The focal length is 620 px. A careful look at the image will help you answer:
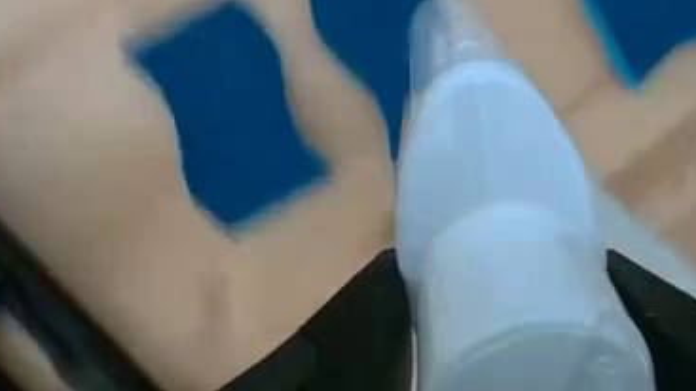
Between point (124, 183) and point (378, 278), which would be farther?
point (124, 183)

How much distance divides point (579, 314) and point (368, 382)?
0.96 inches

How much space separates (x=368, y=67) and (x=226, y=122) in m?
0.08

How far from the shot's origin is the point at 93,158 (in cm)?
34.4

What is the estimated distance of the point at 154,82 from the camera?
0.33 metres

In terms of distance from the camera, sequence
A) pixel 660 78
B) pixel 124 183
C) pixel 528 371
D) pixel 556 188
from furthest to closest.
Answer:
pixel 124 183 > pixel 660 78 > pixel 556 188 > pixel 528 371

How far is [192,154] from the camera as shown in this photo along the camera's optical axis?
33.8 centimetres

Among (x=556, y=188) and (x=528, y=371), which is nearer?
(x=528, y=371)

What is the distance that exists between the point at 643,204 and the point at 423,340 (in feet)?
0.96

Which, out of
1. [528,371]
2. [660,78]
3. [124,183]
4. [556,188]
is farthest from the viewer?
[124,183]

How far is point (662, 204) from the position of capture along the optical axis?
0.32 metres

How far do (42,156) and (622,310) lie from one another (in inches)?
13.23

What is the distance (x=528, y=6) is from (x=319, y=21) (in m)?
0.11

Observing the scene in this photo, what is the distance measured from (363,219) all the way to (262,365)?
0.27 metres

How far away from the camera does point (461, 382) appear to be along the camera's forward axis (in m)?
0.07

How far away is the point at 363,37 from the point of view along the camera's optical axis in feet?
1.04

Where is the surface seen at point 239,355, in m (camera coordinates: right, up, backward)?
(-0.059, -0.089, -0.360)

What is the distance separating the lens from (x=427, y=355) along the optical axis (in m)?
0.07

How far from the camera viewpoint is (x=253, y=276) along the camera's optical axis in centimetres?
35.0

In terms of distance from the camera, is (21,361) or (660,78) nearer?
(660,78)

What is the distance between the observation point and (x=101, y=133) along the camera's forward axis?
341mm

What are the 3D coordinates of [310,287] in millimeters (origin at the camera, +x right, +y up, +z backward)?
(-20, -50, -349)

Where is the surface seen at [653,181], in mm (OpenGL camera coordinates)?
(170, 8, -322)
